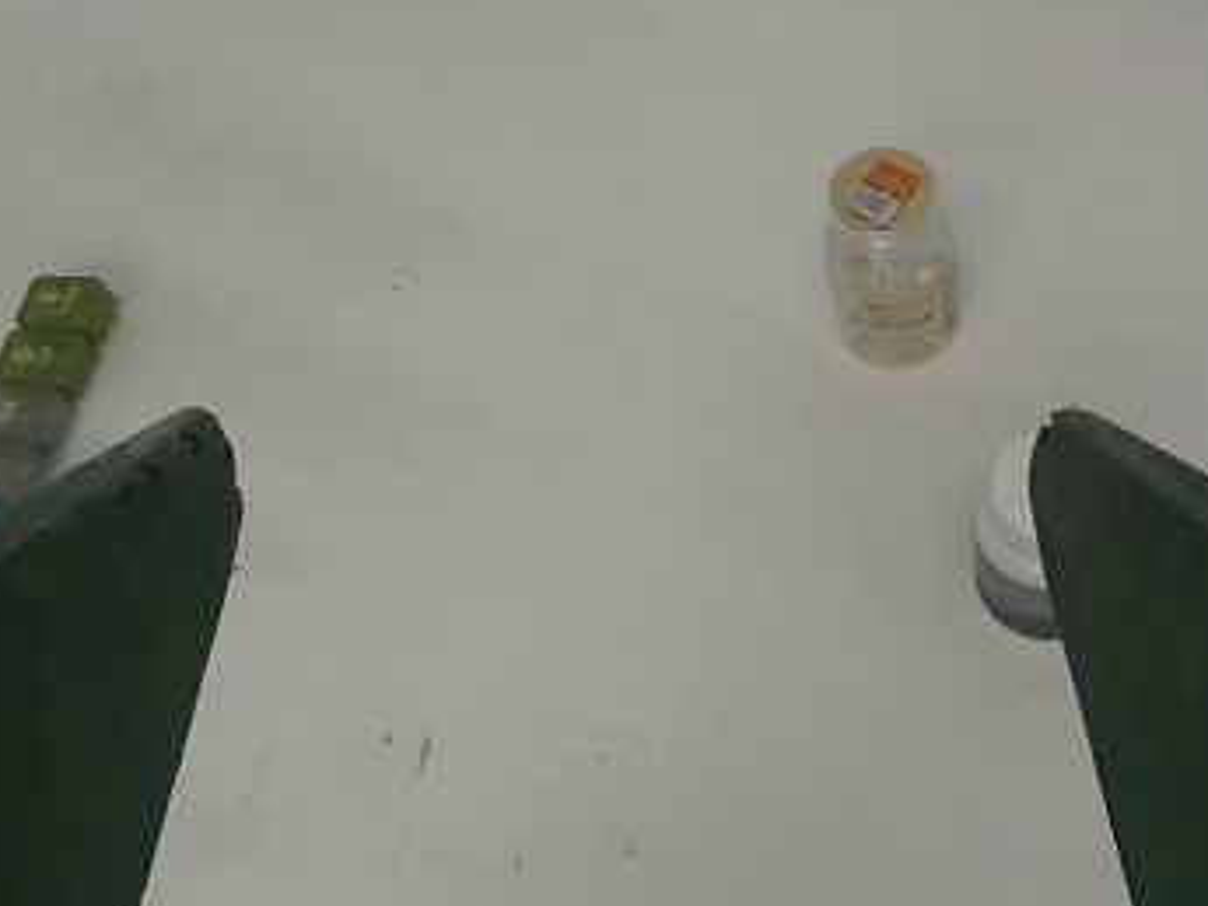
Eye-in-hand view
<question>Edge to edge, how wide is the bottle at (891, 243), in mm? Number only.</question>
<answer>48</answer>
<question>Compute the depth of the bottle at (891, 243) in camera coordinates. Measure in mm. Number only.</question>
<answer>495</answer>
